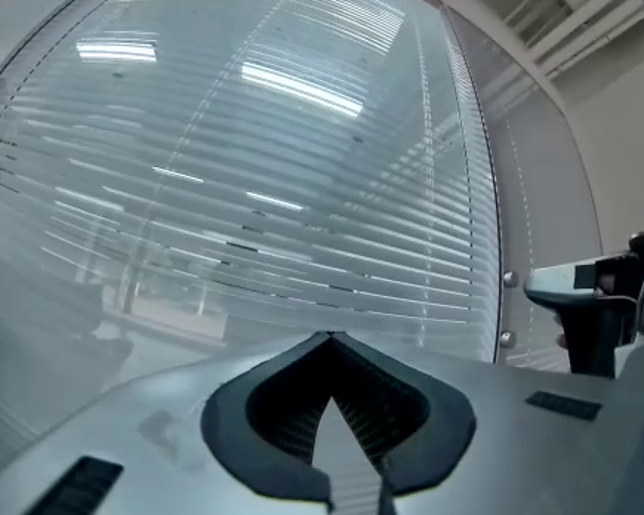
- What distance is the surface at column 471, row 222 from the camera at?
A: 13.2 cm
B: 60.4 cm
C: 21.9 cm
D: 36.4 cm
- D: 36.4 cm
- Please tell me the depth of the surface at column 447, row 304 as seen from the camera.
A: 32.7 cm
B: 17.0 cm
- A: 32.7 cm
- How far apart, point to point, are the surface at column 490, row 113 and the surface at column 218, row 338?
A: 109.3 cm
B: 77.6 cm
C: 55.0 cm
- B: 77.6 cm
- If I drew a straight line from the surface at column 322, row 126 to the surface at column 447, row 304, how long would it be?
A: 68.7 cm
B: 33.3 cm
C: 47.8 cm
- B: 33.3 cm
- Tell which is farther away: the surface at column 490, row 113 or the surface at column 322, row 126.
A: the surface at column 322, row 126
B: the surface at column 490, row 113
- B: the surface at column 490, row 113
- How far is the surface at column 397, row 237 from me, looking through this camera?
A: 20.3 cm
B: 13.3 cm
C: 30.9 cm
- C: 30.9 cm
